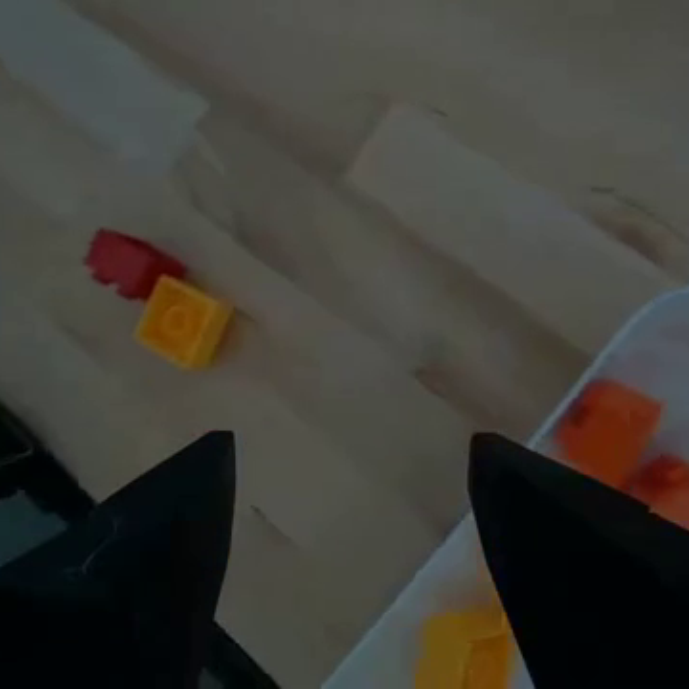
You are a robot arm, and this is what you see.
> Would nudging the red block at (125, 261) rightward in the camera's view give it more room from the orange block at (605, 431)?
No
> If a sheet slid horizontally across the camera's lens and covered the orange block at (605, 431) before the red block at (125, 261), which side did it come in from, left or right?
Right
